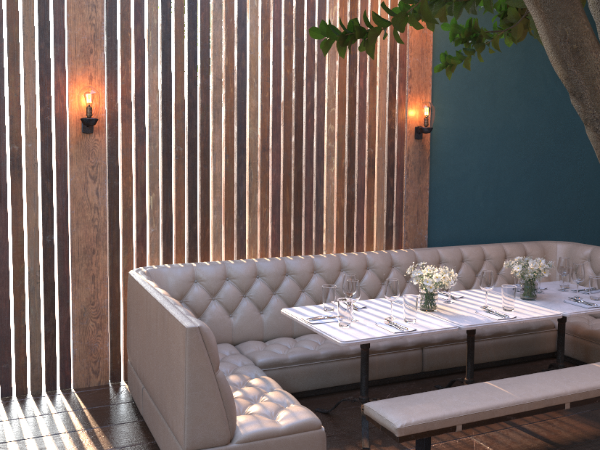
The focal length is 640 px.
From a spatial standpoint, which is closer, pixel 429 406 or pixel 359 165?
pixel 429 406

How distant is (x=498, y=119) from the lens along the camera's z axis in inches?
235

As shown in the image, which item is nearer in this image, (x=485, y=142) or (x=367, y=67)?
(x=367, y=67)

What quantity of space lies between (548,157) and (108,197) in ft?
13.7

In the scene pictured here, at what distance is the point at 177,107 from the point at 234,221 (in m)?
0.97

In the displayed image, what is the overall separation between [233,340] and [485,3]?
12.7 ft

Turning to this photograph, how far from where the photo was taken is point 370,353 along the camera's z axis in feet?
15.2

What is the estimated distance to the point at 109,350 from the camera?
4.62 m

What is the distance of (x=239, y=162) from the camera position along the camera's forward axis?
4.87 metres

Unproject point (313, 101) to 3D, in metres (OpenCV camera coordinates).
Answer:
(0.10, -0.98, 5.08)

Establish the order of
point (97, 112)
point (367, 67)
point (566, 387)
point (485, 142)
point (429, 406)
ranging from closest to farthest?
point (429, 406) → point (566, 387) → point (97, 112) → point (367, 67) → point (485, 142)

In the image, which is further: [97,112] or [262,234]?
[262,234]

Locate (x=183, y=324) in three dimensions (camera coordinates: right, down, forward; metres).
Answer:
(-0.55, 0.47, 3.06)

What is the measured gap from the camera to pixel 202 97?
4688 mm

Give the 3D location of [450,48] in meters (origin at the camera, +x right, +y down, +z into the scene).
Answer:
(1.32, -1.55, 5.64)

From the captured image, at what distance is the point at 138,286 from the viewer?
3983 millimetres

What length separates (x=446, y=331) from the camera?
375 centimetres

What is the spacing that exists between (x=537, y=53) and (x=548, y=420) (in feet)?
11.5

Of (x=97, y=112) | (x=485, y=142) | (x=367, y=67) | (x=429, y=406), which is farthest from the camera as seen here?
(x=485, y=142)

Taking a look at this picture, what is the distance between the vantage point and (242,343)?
4628 millimetres

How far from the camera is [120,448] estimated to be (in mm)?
3651

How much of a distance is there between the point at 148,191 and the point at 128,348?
1117mm

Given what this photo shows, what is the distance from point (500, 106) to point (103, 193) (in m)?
3.66
